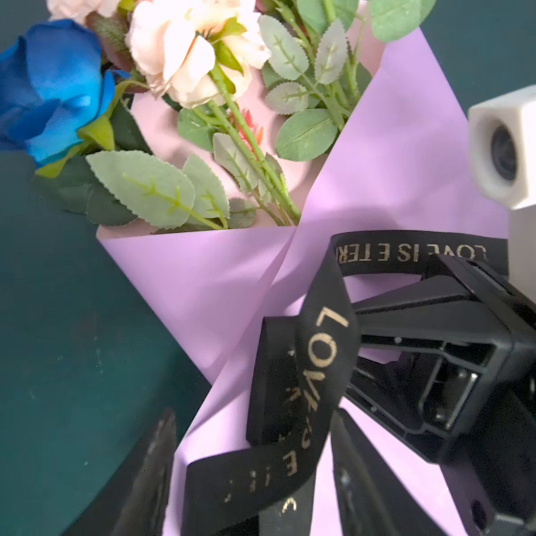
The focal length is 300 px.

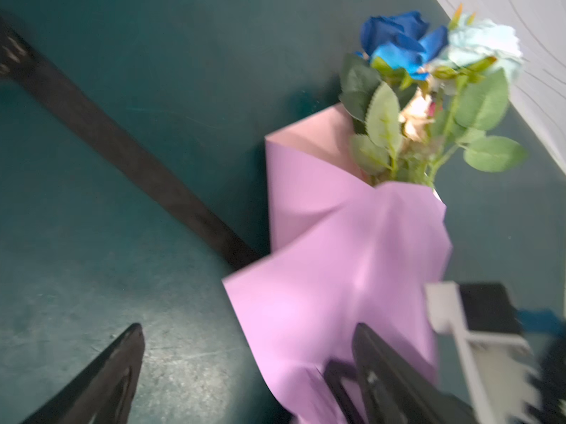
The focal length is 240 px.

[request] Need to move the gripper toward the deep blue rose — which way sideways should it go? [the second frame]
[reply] Right
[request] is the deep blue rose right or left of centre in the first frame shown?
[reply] Left
